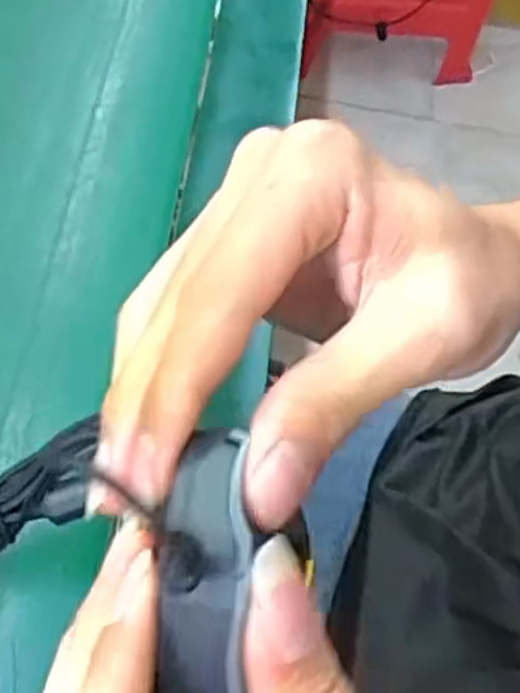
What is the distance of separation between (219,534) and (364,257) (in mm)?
73

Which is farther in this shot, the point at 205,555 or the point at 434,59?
the point at 434,59

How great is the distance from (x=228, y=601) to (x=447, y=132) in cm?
137.8

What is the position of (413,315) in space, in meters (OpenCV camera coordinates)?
(0.034, -0.007, 0.195)

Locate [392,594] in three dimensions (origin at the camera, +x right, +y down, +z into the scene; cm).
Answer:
(5.4, 10.2, 37.6)

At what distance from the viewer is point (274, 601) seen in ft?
0.553

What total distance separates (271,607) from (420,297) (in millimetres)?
75

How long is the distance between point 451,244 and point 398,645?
0.214 meters

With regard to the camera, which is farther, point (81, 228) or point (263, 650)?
point (81, 228)

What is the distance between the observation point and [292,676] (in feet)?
0.564

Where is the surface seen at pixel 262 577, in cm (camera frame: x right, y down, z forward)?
(0.0, 4.3, 16.8)

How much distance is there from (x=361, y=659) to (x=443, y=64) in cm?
134.2

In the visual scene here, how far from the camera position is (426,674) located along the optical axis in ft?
1.152

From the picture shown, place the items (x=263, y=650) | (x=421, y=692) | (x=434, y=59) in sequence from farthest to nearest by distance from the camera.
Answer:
1. (x=434, y=59)
2. (x=421, y=692)
3. (x=263, y=650)

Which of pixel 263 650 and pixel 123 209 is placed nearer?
pixel 263 650

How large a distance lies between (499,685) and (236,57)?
0.323 meters

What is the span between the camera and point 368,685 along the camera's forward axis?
360mm

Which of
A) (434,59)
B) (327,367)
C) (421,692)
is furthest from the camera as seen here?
(434,59)

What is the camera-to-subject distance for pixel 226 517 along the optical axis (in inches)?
6.94

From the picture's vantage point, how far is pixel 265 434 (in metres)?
0.184

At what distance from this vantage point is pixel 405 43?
148.9 cm

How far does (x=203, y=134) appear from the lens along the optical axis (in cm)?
43.3

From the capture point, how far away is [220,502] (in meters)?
0.178
